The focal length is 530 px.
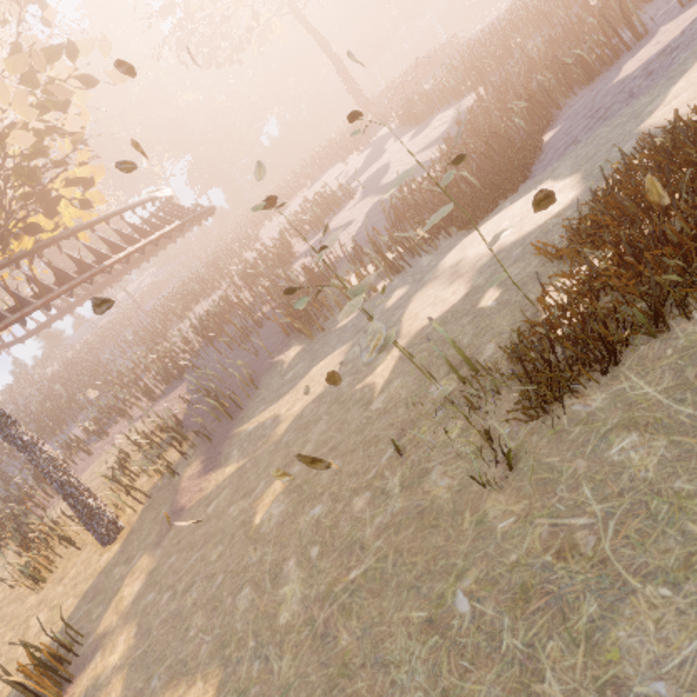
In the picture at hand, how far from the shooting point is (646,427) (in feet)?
13.4

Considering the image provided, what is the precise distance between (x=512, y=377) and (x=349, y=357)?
22.3 ft

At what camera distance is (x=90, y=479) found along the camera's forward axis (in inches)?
787

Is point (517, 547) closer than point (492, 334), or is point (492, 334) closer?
point (517, 547)

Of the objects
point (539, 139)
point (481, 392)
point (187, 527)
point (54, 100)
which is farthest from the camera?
point (539, 139)

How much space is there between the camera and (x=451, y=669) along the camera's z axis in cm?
369

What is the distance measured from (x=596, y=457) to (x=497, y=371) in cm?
221

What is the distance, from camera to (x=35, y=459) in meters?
13.8

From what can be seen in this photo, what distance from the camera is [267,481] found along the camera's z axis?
31.2 feet

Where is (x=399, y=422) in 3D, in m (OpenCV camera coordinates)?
(0.67, 1.03, 7.22)

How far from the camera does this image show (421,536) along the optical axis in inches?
197

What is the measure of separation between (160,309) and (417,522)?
3878cm

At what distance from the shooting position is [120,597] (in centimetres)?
1097

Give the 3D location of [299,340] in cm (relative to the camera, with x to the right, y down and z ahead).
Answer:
(-160, -16, 1687)

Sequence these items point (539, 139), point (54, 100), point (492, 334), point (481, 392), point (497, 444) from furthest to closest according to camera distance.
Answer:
point (539, 139) → point (54, 100) → point (492, 334) → point (481, 392) → point (497, 444)

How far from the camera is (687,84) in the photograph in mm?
9492

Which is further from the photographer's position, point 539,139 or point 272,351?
point 272,351

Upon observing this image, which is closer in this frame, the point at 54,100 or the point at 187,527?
the point at 187,527

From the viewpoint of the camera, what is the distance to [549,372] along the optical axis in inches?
189

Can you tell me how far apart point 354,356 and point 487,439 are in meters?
6.67

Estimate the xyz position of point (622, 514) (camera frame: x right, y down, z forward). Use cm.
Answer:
(185, 114, 368)

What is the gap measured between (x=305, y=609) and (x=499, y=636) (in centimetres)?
246

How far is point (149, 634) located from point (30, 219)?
1506 centimetres
